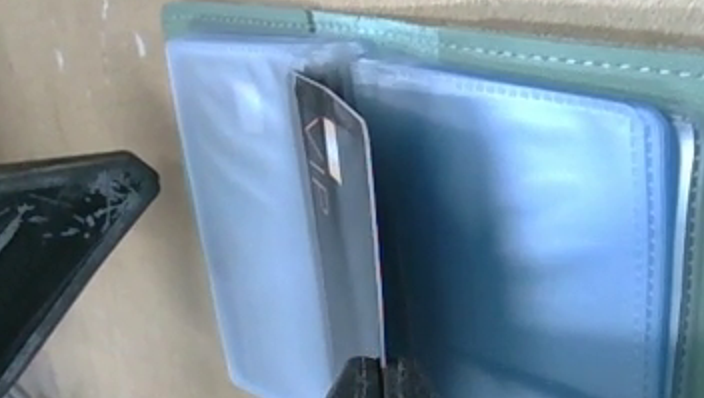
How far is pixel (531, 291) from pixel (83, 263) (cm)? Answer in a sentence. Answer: Pixel (531, 291) and pixel (83, 263) are 13.6 cm apart.
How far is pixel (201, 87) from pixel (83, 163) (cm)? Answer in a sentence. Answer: Pixel (201, 87) and pixel (83, 163) are 4.9 cm apart.
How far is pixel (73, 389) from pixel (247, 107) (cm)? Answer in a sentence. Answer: Pixel (73, 389) and pixel (247, 107) are 32.7 cm apart.
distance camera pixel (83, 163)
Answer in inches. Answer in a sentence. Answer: Pixel (83, 163) is at a depth of 9.0 in.
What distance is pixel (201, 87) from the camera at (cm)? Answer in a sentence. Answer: Looking through the camera, pixel (201, 87) is about 20.0 cm away.
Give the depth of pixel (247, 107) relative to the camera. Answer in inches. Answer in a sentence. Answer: Along the camera's viewing axis, pixel (247, 107) is 7.4 in out.
